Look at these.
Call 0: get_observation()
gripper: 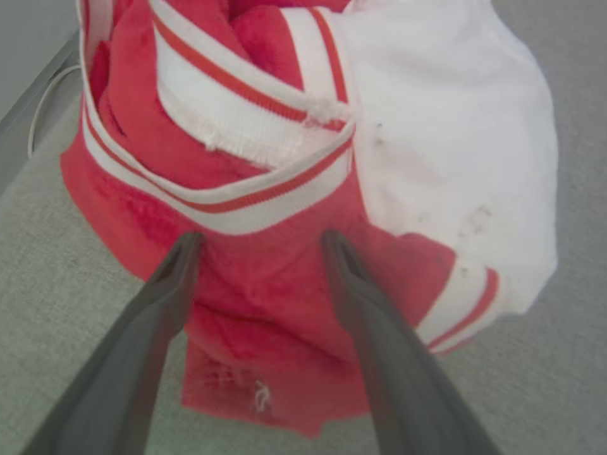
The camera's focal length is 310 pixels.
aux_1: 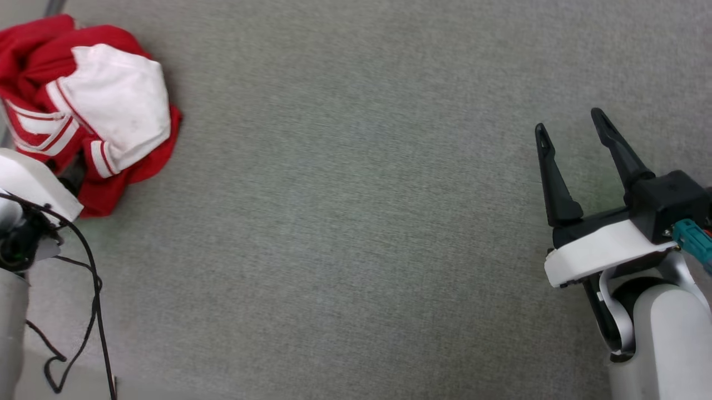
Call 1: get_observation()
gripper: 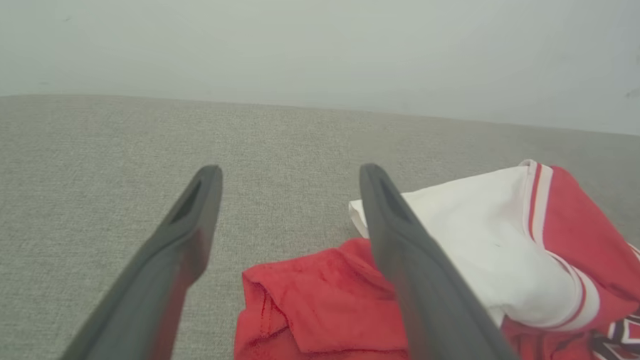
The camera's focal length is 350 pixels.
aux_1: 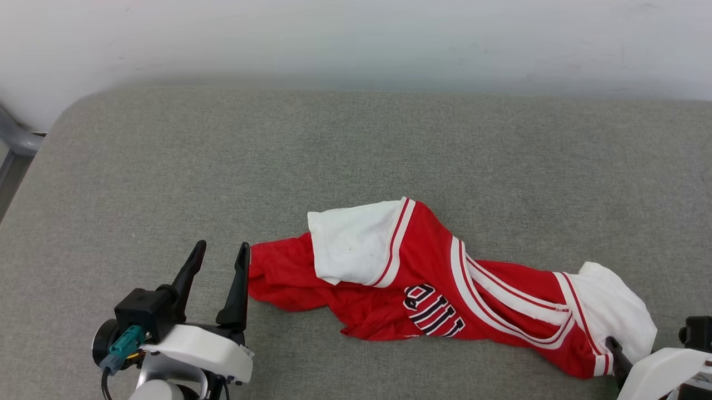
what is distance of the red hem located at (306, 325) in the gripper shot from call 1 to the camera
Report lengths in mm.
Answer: Around 187 millimeters
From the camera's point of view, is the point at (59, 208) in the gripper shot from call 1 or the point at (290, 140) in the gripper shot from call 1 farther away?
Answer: The point at (290, 140) in the gripper shot from call 1
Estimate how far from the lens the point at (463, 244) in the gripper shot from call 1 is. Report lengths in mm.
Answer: Around 203 millimeters
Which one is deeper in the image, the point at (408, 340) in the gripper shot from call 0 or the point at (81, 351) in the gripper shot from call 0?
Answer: The point at (81, 351) in the gripper shot from call 0
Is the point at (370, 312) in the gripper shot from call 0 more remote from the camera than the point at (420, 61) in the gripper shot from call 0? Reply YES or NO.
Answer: NO
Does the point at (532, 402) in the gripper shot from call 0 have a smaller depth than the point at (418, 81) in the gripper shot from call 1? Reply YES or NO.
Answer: YES
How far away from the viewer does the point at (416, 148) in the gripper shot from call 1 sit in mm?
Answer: Around 383 millimeters
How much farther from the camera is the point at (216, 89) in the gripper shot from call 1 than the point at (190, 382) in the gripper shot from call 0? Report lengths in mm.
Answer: 448 millimeters
